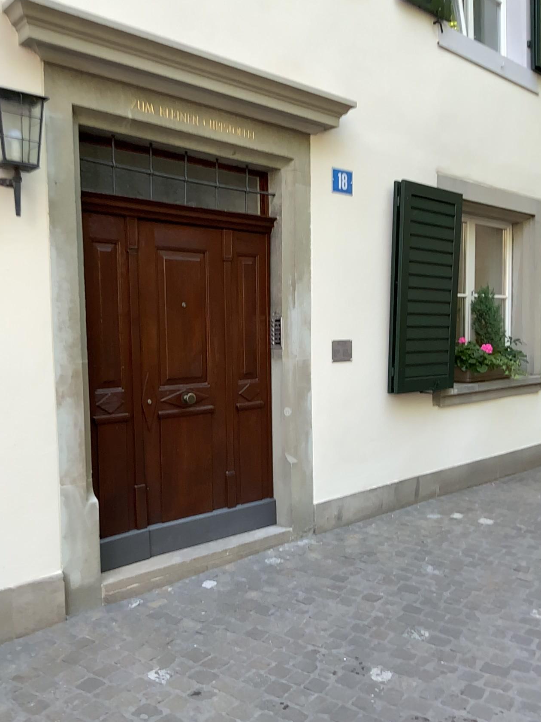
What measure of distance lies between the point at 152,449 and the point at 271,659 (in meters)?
1.40

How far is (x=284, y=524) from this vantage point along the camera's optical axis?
450 cm

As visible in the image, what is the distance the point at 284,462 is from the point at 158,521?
3.14 feet

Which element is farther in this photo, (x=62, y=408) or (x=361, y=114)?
(x=361, y=114)

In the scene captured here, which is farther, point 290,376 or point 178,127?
point 290,376

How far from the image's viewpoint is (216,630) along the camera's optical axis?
313cm

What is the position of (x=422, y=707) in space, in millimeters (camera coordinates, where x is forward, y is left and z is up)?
(2552, -571, -1300)

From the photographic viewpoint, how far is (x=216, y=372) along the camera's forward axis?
4169 mm

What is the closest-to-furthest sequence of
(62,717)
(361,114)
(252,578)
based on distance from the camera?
(62,717), (252,578), (361,114)

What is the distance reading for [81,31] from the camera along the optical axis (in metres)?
3.13

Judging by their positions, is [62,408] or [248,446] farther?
[248,446]

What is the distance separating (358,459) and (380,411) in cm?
41

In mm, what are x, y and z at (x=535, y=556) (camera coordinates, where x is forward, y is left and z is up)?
(4075, -1578, -1164)

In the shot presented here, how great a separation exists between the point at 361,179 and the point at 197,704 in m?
3.50

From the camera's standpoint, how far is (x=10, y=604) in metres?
3.06

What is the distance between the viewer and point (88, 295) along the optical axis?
350 cm

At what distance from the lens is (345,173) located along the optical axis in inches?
183

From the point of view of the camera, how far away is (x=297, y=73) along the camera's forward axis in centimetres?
423

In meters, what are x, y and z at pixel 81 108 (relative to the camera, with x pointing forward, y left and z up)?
(3.30, 0.91, 1.21)

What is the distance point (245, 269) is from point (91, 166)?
1188 mm

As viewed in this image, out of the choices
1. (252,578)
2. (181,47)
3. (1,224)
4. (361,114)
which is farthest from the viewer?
(361,114)

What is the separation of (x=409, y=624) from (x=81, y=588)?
160 cm

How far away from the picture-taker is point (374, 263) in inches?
193
